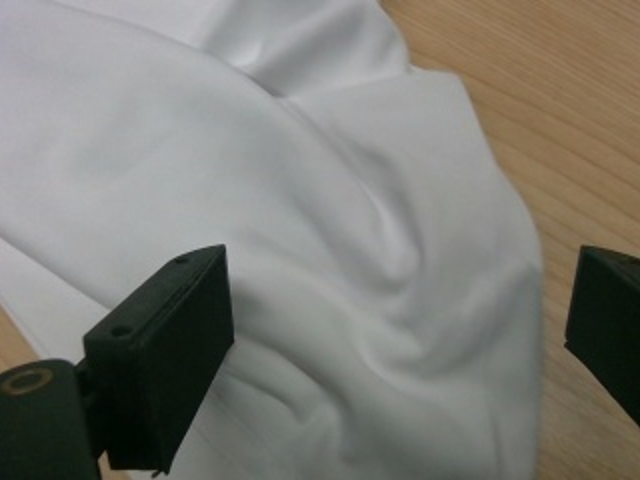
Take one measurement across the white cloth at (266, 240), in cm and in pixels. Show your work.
Real size ≈ 14.3 cm
Edges: (7, 240), (537, 240)
Size in pixels = 537 - 7 = 530 px
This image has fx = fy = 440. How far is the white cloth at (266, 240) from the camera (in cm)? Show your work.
Depth = focal length * real size / size in pixels = 440 * 14.3 / 530 = 11.9 cm
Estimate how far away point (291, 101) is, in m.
0.131
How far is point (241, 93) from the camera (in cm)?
12.6
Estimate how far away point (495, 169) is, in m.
0.130
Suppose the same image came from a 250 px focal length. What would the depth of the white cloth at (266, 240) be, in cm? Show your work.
Depth = focal length * real size / size in pixels = 250 * 14.3 / 530 = 6.7 cm
